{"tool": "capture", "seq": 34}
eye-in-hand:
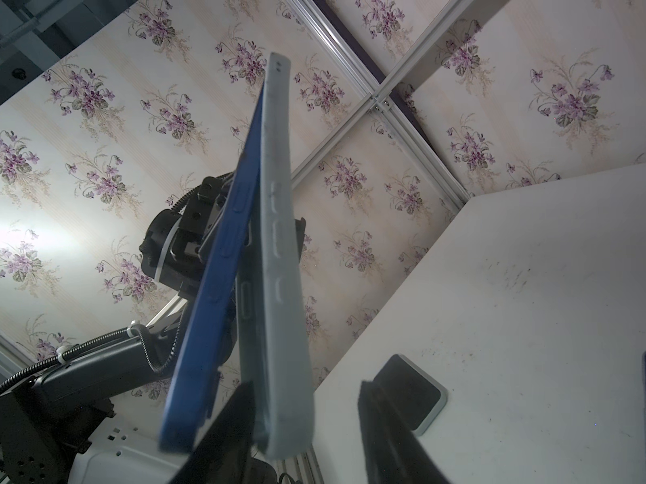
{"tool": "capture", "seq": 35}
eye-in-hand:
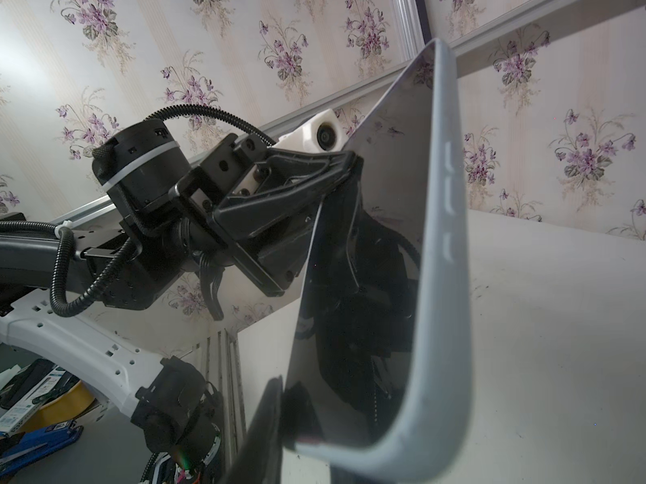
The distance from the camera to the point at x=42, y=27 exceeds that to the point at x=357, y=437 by 399 millimetres.
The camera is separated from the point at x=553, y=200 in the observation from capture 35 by 610 millimetres.
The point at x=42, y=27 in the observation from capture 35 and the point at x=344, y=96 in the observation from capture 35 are 603 millimetres apart.
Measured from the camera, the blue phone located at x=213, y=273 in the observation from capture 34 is 75 millimetres away.
